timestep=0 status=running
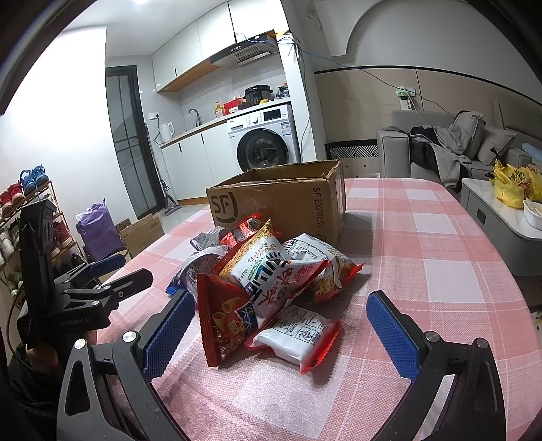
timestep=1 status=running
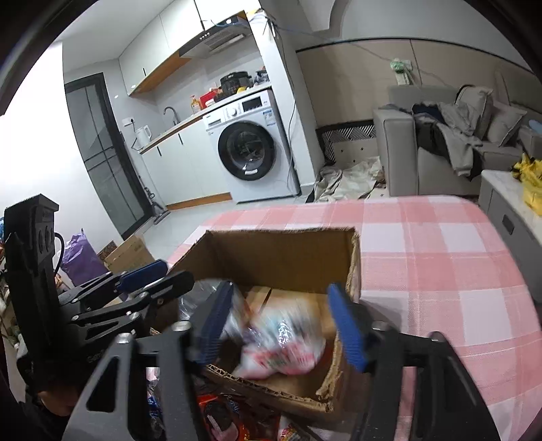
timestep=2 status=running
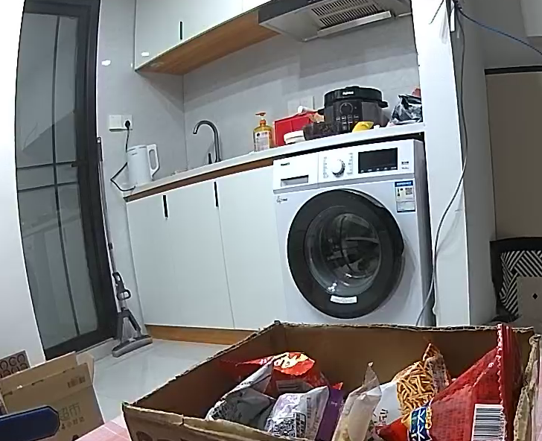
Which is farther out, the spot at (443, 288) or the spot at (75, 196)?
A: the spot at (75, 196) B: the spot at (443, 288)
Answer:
A
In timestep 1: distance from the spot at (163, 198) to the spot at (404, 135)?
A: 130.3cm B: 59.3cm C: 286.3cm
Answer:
C
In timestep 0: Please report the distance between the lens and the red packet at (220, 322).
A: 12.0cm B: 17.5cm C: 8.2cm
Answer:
B
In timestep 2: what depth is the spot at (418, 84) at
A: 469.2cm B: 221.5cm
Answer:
B
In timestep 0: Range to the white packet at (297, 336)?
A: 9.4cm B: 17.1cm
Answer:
B
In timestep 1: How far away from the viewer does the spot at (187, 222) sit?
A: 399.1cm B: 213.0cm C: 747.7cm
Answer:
B
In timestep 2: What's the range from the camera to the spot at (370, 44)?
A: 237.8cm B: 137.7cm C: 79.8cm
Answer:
A
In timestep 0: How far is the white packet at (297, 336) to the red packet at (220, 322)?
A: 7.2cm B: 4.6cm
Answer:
A
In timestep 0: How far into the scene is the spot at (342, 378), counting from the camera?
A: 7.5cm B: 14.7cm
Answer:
B
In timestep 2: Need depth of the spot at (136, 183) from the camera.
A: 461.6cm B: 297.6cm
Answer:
B
